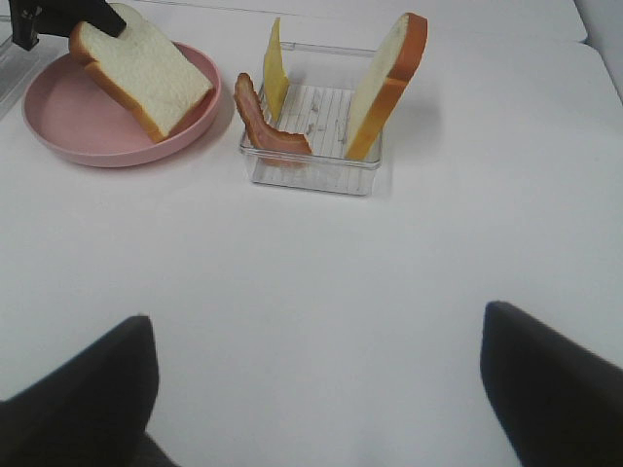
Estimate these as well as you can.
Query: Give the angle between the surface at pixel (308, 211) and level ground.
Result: 0 deg
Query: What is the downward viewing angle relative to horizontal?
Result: 52 deg
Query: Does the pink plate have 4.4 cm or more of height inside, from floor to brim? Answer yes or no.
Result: no
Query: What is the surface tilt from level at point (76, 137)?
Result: 1 deg
